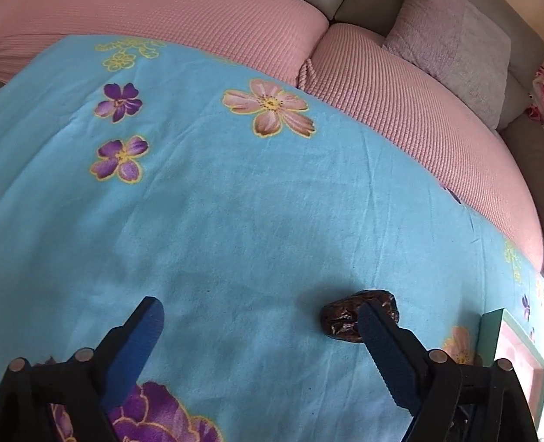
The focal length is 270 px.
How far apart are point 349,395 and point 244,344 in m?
0.084

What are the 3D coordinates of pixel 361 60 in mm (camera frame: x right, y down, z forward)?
(168, -294, 407)

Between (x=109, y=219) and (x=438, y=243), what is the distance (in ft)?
0.967

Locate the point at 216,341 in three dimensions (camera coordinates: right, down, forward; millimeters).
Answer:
(-31, 69, 139)

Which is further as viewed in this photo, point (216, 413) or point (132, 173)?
point (132, 173)

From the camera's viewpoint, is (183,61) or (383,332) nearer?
(383,332)

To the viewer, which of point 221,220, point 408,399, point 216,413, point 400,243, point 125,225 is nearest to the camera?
point 408,399

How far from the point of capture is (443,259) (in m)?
0.235

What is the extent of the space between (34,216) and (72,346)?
8.9 centimetres

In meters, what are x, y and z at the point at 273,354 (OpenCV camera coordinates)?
(0.002, 0.081, 0.147)

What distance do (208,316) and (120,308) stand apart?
52mm

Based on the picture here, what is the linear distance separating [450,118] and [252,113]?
1.423 ft

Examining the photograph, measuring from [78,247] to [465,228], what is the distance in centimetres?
39.2

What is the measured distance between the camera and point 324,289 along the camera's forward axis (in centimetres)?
17.7

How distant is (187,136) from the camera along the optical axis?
190mm

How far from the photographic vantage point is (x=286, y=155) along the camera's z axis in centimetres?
21.5

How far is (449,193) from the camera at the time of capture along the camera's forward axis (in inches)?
11.72

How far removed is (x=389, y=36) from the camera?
1.602ft

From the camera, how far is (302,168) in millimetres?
215

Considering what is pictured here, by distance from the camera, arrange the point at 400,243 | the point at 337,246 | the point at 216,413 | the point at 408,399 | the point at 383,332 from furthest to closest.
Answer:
the point at 400,243
the point at 337,246
the point at 216,413
the point at 383,332
the point at 408,399

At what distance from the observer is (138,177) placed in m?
0.163

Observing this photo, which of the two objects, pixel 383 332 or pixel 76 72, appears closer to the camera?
pixel 383 332

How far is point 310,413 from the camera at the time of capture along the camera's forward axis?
0.442ft
